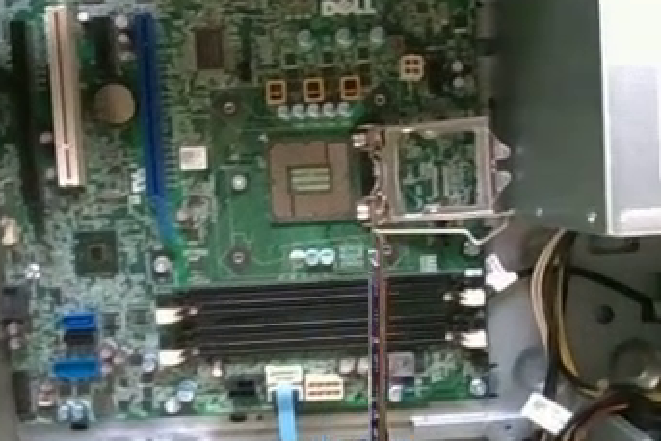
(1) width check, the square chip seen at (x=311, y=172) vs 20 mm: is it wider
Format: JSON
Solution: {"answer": true}
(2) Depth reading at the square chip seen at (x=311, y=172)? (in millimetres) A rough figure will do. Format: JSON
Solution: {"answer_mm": 383}
